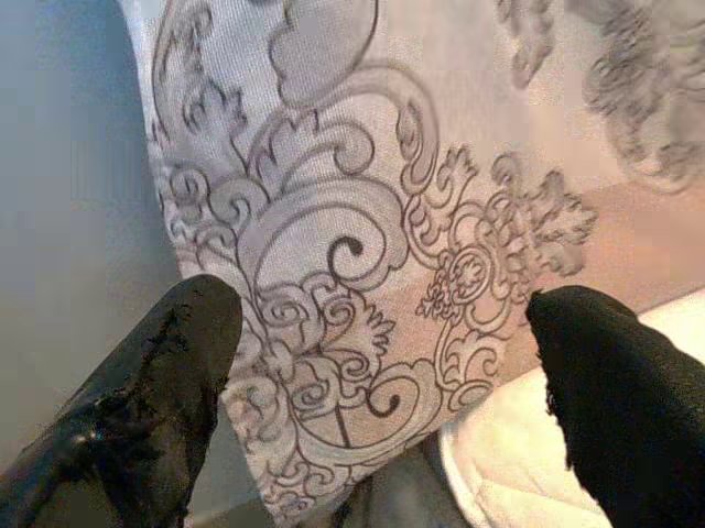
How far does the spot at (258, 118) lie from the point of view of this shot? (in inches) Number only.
7.2
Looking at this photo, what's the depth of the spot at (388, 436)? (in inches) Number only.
9.1
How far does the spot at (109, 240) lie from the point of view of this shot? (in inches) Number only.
13.7
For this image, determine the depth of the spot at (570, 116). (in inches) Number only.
10.4
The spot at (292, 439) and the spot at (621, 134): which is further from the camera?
spot at (621, 134)
